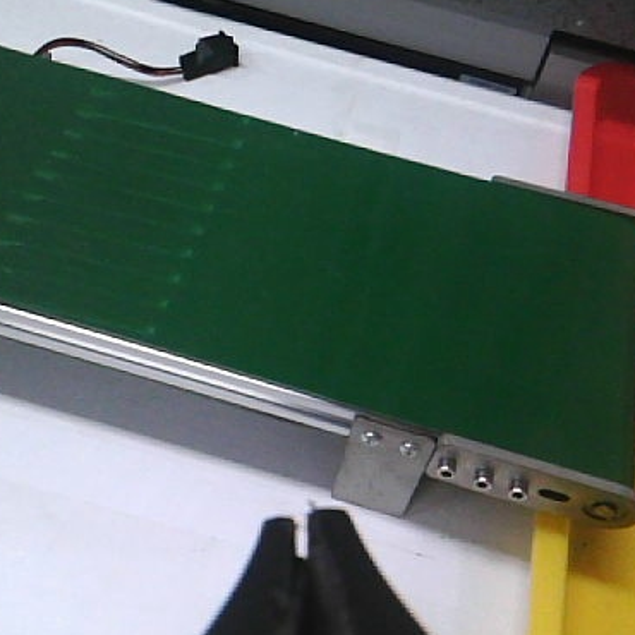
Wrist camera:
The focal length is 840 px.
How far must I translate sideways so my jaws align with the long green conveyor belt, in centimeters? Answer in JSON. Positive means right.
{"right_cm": 1.0}
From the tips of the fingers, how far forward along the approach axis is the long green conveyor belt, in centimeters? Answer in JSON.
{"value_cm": 25.6}
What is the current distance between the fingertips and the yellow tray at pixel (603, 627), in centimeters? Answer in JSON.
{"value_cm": 28.7}
